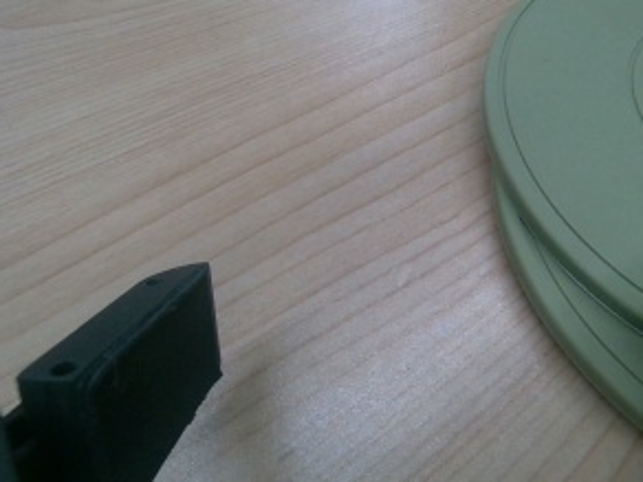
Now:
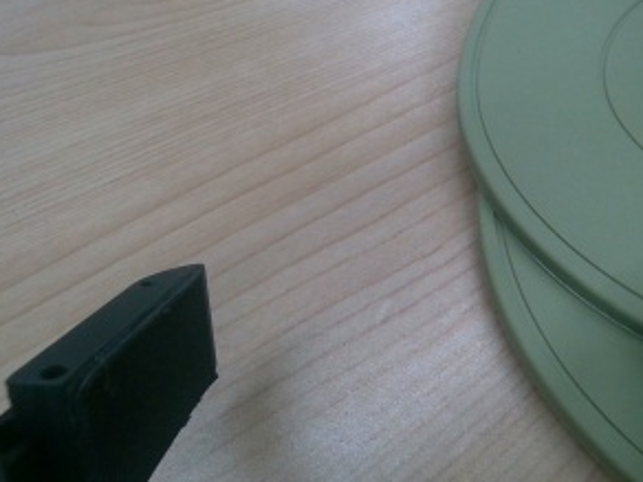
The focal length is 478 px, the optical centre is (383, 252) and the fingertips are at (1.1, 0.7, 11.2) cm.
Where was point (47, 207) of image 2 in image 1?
[59, 179]
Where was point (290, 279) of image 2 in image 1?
[311, 246]
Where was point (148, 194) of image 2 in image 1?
[163, 165]
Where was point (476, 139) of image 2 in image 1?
[499, 129]
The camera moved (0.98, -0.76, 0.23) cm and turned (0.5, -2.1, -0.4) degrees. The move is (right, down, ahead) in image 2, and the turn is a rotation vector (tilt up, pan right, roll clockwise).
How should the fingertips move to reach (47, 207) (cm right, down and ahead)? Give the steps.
Match in image 1: (59, 179)
Lens distortion: small
Corrected for the turn = (59, 179) rotated by (-0.5, 2.1, 0.4) degrees = (85, 183)
Parallax in x = 85 − 47 = 38 px
Pixels from centre = 85 − 383 = -298 px
Depth = (focal length × move right − pixels from centre × move ahead) / parallax = (478 × 0.98 − (-298) × 0.23) / 38 = (468.44 − (-68.54)) / 38 = 536.98 / 38 = 14.1 cm
Right of the camera = (x − centre x) × depth / focal length = (47 − 383) × 14.1 / 478 = -9.9 cm
Down from the camera = (y − centre y) × depth / focal length = (207 − 252) × 14.1 / 478 = -1.3 cm
Offset = (right, down, depth) − fingertips = (-9.9, -1.3, 14.1) − (1.1, 0.7, 11.2) = (-11.0, -2.0, 2.9) cm
Is that point where the fingertips would close? no
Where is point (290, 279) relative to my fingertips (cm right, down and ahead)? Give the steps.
Match in image 1: (311, 246)
Lens distortion: small
Corrected for the turn = (311, 246) rotated by (-0.5, 2.1, 0.4) degrees = (329, 250)
Parallax in x = 329 − 290 = 39 px
Pixels from centre = 329 − 383 = -54 px
Depth = (focal length × move right − pixels from centre × move ahead) / parallax = (478 × 0.98 − (-54) × 0.23) / 39 = (468.44 − (-12.42)) / 39 = 480.86 / 39 = 12.3 cm
Right of the camera = (x − centre x) × depth / focal length = (290 − 383) × 12.3 / 478 = -2.4 cm
Down from the camera = (y − centre y) × depth / focal length = (279 − 252) × 12.3 / 478 = 0.7 cm
Offset = (right, down, depth) − fingertips = (-2.4, 0.7, 12.3) − (1.1, 0.7, 11.2) = (-3.5, 0.0, 1.1) cm
Is that point where the fingertips would close? maybe
